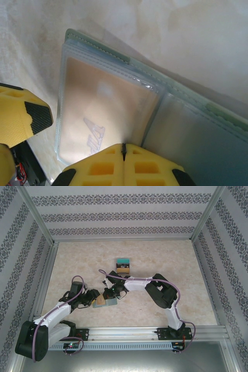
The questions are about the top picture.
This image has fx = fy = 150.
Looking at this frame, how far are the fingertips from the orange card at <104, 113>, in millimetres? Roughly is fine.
27

